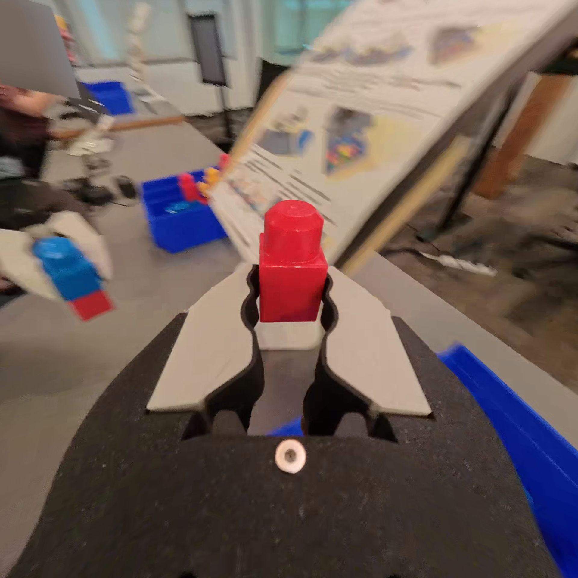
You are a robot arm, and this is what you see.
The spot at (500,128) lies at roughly 1.4 m from the camera.
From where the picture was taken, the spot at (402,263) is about 1.6 m away.
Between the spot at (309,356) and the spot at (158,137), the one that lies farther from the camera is the spot at (158,137).
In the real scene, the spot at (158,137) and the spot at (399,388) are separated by 1.8 m, point to point.
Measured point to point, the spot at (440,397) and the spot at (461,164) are 3.6 m apart.
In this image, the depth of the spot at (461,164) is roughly 2.7 m.
